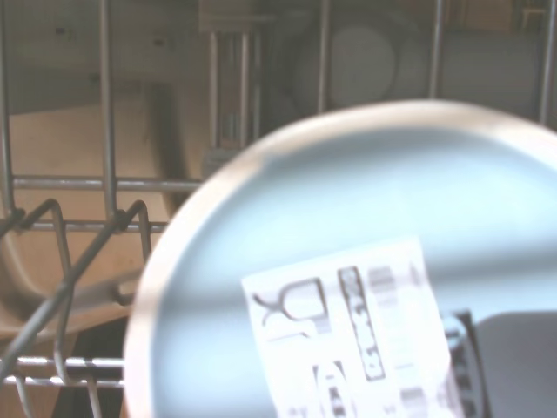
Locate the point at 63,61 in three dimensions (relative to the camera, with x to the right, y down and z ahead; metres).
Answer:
(-0.083, -0.056, 0.196)

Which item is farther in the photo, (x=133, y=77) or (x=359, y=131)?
(x=133, y=77)

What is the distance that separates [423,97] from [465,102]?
0.013m

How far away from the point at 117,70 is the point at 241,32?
0.060 meters

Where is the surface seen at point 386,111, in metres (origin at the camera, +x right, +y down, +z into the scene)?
(0.014, -0.014, 0.071)

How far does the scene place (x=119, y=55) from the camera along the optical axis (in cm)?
18.9

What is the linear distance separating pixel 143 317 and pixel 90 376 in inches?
7.15

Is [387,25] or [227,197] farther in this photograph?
[387,25]

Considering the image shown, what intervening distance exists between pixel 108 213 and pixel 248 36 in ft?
0.225

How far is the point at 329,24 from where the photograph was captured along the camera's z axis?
0.497 feet

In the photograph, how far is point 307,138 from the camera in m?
0.071

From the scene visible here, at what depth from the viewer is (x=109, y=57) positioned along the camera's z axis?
15.7 cm

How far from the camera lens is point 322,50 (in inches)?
6.07

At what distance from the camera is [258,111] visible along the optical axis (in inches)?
6.58

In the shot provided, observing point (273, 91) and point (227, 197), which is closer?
point (227, 197)

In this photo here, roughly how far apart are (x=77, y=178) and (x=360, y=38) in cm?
9.5

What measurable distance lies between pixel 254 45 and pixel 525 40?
0.263ft

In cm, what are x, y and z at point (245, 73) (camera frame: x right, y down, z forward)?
(-1.2, -4.2, 15.8)

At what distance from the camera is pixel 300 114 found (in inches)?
6.58

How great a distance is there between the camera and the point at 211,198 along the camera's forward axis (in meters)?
0.072

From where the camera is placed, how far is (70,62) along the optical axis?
0.643ft
